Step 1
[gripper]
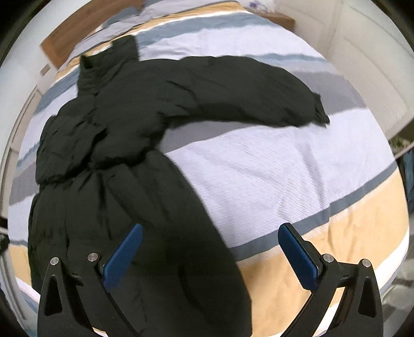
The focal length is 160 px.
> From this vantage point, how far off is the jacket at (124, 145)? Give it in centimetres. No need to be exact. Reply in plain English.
Around 22 centimetres.
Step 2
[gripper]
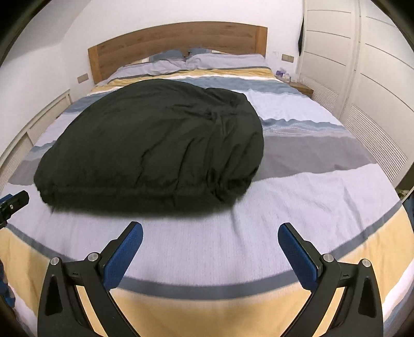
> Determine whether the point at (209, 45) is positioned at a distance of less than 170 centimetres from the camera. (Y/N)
Y.
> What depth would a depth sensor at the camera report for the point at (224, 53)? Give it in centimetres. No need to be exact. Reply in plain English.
109 centimetres from the camera.
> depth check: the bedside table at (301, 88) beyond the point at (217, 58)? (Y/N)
Y.
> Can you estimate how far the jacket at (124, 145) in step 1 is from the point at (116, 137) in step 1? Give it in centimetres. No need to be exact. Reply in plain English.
Close to 2 centimetres.
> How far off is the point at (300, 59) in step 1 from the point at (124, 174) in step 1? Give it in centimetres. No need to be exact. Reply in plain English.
Roughly 57 centimetres.
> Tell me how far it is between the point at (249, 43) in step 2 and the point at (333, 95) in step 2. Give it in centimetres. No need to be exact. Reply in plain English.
Around 96 centimetres.
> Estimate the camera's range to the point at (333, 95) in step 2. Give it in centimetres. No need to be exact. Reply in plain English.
It's about 101 centimetres away.
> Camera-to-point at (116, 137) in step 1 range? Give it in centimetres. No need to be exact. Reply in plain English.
22 centimetres.
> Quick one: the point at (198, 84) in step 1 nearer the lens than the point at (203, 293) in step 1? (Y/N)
N.
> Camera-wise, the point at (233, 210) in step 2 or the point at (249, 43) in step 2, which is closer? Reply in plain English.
The point at (233, 210) in step 2, I think.
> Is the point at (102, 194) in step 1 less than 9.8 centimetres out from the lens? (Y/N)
N.
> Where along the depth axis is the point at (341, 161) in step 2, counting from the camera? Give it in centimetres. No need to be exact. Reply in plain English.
Its depth is about 36 centimetres.
